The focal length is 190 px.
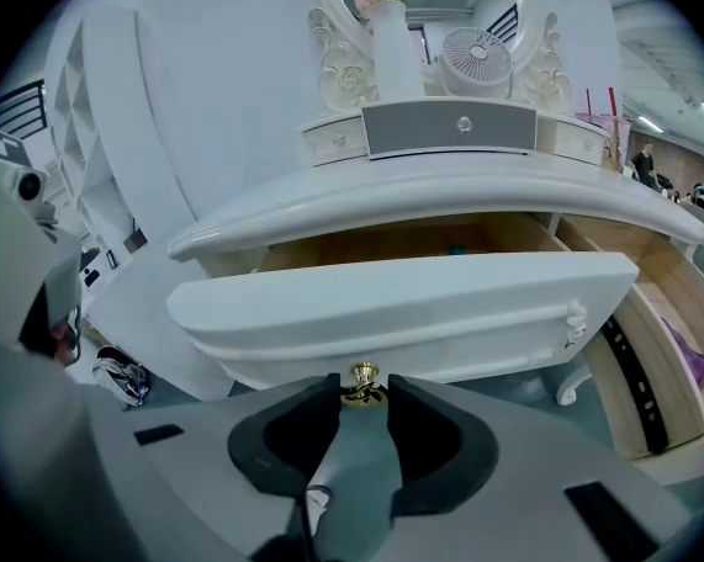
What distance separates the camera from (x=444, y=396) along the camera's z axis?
0.220 feet

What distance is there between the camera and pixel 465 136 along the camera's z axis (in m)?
0.177

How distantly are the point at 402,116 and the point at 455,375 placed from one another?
0.276 metres

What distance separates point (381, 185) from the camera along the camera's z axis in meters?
0.116

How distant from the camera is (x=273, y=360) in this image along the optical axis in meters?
0.115

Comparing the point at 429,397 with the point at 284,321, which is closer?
the point at 429,397

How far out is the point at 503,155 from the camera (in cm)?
16.3

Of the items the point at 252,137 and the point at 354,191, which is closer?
the point at 354,191

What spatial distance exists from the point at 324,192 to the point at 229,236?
0.096 m

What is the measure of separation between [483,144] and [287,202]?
25.3 cm

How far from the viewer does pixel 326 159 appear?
36.2 cm

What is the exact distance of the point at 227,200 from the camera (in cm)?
62.7

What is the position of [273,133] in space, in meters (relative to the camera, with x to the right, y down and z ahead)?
(-0.242, -0.444, 0.458)

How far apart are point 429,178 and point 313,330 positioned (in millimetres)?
123

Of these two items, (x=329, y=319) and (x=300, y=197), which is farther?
(x=300, y=197)

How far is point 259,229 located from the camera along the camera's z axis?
0.139m

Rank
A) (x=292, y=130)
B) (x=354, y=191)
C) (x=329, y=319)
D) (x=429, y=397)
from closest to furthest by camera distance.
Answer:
(x=429, y=397), (x=329, y=319), (x=354, y=191), (x=292, y=130)

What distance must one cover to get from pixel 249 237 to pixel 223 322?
0.074m

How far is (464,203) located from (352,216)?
0.080 metres

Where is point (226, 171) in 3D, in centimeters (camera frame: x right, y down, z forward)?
(-45.7, -39.3, 55.1)

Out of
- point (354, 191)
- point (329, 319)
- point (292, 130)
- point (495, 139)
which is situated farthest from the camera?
point (292, 130)

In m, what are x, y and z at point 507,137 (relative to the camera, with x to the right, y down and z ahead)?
(0.202, -0.193, 0.163)

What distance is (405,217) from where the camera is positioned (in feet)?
0.417
